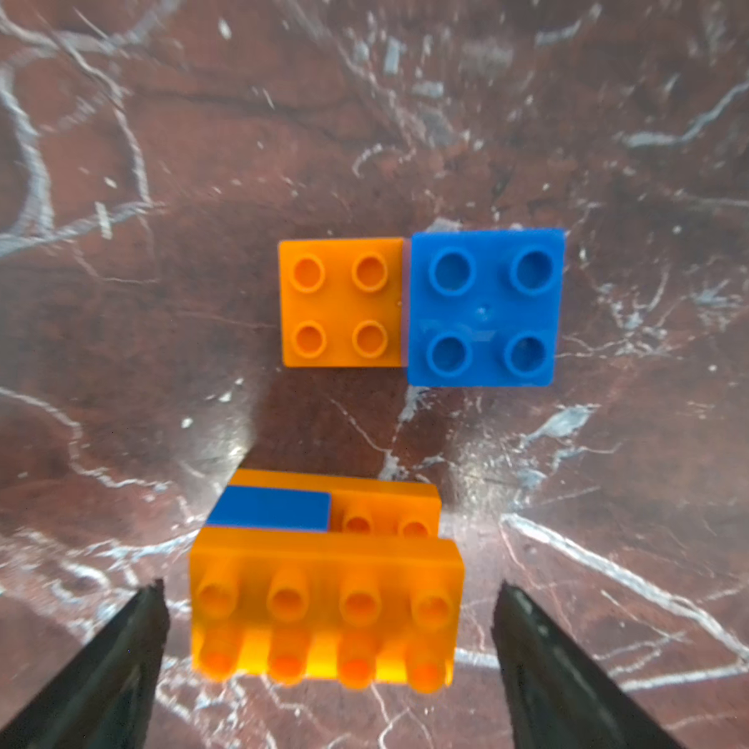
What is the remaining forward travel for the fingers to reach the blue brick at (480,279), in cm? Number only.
2.5
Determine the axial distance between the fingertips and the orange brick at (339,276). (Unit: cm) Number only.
4.6
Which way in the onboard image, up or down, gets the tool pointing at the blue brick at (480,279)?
up
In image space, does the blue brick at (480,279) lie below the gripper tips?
no
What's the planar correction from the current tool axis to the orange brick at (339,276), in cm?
right 0.2; up 5.8
